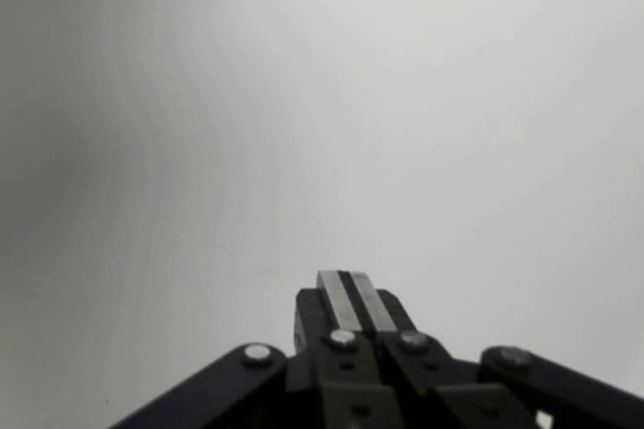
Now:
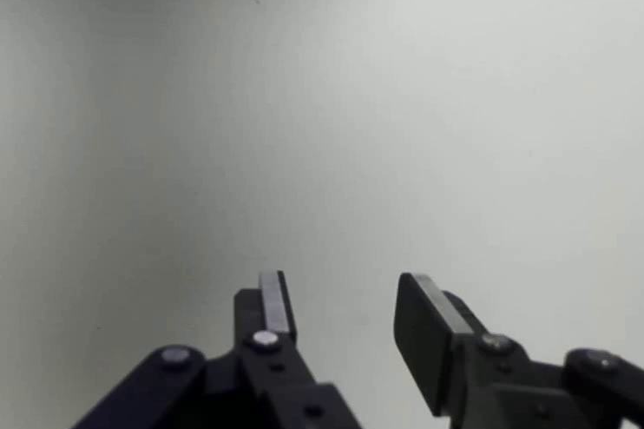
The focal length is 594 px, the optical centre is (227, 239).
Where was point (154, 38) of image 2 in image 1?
[49, 10]
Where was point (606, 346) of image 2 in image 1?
[471, 283]
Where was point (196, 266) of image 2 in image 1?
[104, 231]
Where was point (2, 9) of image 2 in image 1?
out of view
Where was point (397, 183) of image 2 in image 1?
[288, 147]
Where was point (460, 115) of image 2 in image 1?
[343, 82]
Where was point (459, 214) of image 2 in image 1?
[345, 173]
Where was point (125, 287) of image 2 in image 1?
[35, 254]
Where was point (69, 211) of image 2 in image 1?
out of view
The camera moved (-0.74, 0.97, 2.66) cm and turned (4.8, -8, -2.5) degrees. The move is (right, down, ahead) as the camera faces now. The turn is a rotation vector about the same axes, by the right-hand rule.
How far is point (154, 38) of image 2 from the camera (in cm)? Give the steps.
Same point in image 1: (49, 10)
Lens distortion: small
Without the rotation = (49, 10) rotated by (-4.8, 8, 2.5) degrees = (148, 66)
Parallax in y = 66 - 38 = 28 px
Pixels from centre = 66 - 239 = -173 px
Depth = (focal length × move down - pixels from centre × move ahead) / parallax = (594 × 0.97 - (-173) × 2.66) / 28 = (576.18 - (-460.18)) / 28 = 1036.36 / 28 = 37.0 cm
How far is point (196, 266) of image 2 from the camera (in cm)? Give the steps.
Same point in image 1: (104, 231)
Lens distortion: small
Without the rotation = (104, 231) rotated by (-4.8, 8, 2.5) degrees = (188, 277)
Parallax in y = 277 - 266 = 11 px
Pixels from centre = 277 - 239 = 38 px
Depth = (focal length × move down - pixels from centre × move ahead) / parallax = (594 × 0.97 - 38 × 2.66) / 11 = (576.18 - 101.08) / 11 = 475.1 / 11 = 43.2 cm
